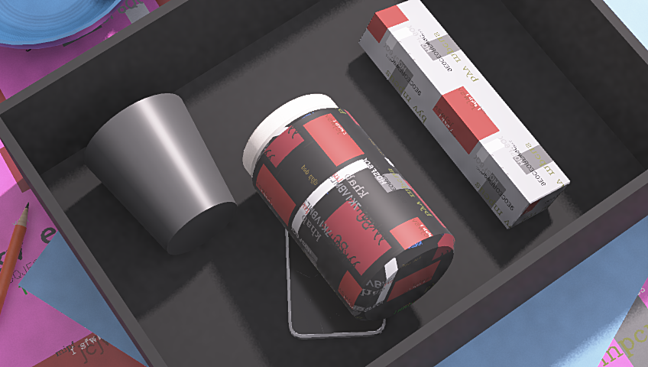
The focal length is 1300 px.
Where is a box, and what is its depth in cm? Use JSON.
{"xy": [463, 112], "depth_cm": 96.3}
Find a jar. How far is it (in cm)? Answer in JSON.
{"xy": [348, 207], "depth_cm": 87.8}
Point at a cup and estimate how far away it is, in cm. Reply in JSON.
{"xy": [162, 173], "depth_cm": 91.6}
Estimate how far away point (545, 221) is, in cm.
98.4
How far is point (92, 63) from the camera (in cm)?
91.1
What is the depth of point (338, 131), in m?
0.91
